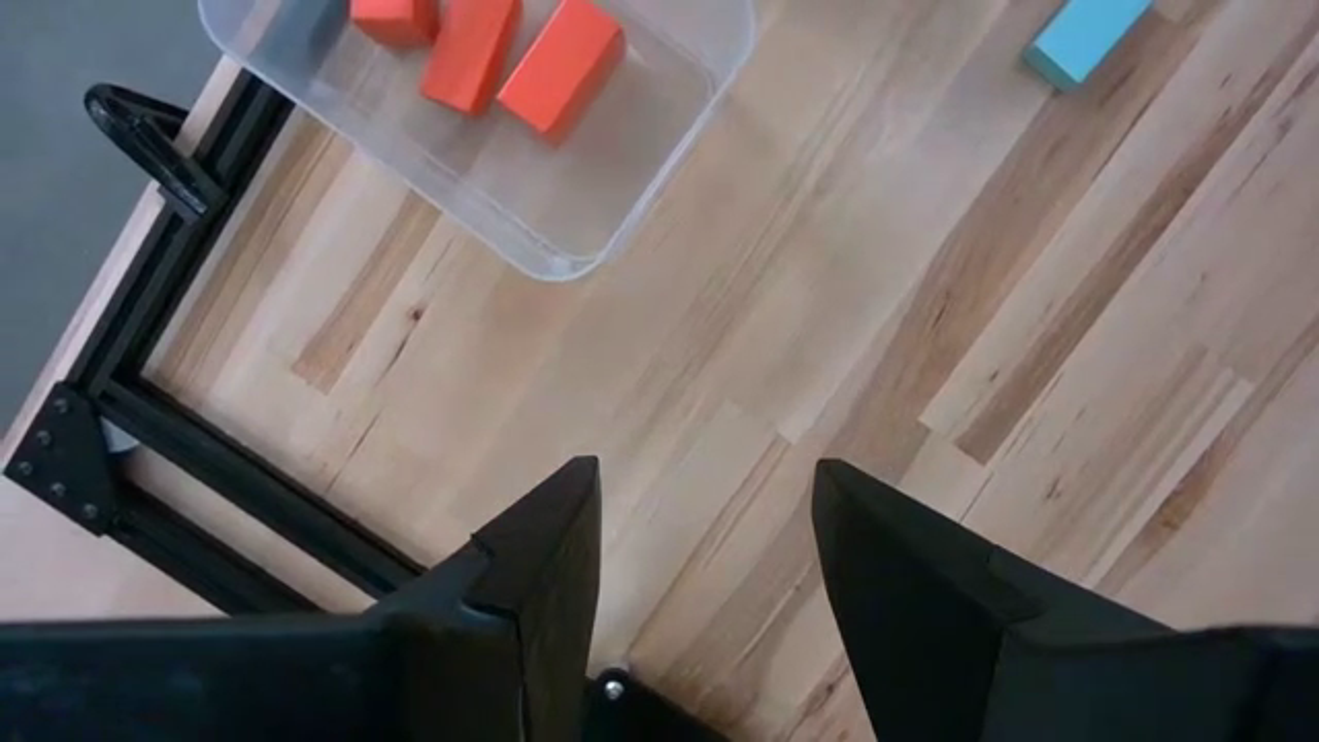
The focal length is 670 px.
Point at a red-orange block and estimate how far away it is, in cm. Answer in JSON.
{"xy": [573, 54], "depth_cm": 30.4}
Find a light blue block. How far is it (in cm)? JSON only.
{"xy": [1074, 40], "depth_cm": 31.1}
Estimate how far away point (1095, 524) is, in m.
0.352
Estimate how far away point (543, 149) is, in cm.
34.0
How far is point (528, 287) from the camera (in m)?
0.349
